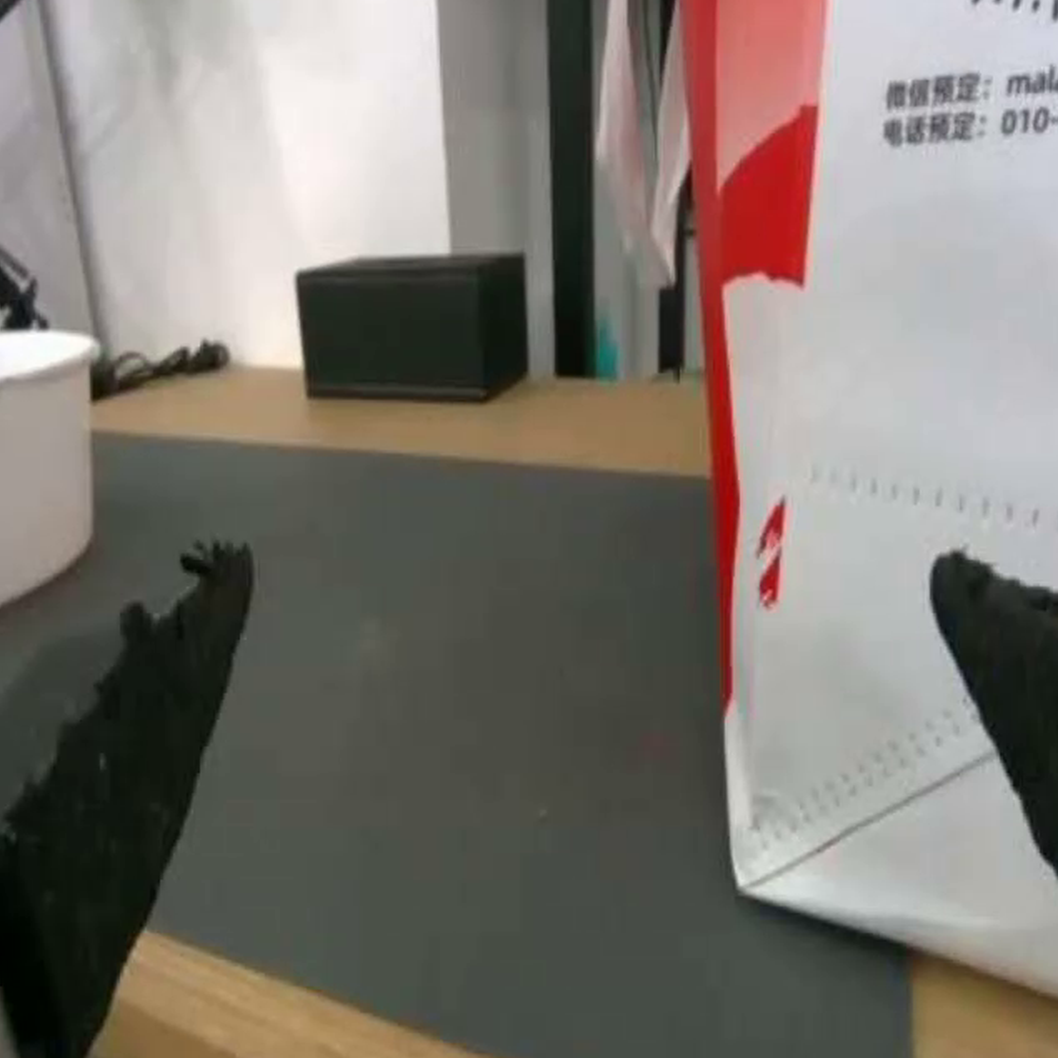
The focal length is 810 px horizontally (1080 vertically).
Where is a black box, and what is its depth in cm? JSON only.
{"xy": [395, 325], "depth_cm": 77.9}
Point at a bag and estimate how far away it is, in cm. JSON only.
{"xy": [1012, 204], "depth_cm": 17.7}
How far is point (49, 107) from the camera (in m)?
0.99
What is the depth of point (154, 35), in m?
0.95
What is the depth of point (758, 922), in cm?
23.8
